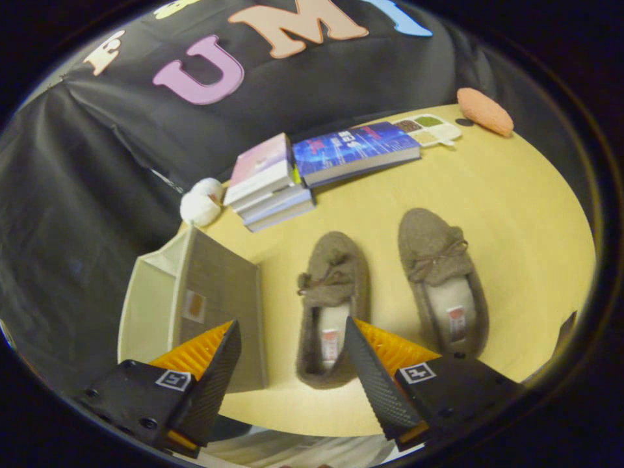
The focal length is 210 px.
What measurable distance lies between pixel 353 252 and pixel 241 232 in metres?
0.312

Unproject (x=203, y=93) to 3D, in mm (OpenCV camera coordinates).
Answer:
(-362, -578, 517)

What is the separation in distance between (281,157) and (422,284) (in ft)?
1.282

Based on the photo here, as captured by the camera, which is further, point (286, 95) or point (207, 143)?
point (207, 143)

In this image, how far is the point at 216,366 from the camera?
0.244 feet

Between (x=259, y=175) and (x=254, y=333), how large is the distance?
34.6 centimetres

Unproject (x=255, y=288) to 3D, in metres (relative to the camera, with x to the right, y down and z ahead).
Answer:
(-0.095, 0.107, 0.341)

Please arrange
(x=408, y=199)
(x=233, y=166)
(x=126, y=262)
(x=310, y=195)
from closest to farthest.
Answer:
(x=408, y=199)
(x=310, y=195)
(x=126, y=262)
(x=233, y=166)

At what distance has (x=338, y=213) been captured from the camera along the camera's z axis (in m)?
0.391

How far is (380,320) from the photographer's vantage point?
25.0cm

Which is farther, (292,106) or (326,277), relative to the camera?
(292,106)

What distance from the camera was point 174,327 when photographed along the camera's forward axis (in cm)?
16.0

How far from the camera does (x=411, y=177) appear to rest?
1.212 ft

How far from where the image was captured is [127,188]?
1.937 ft

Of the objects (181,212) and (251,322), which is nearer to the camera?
(251,322)

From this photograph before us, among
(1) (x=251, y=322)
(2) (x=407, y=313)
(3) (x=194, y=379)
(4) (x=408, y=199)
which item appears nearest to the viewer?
(3) (x=194, y=379)

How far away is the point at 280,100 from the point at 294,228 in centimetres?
54.7

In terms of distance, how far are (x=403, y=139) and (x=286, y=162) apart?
0.261m

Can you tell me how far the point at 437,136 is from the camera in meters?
0.390

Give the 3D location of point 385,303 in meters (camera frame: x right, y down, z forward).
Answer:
(0.100, 0.106, 0.261)

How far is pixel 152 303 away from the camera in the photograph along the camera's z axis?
0.978ft

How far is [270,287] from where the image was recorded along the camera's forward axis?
1.150 ft

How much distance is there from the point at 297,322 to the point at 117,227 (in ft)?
2.401
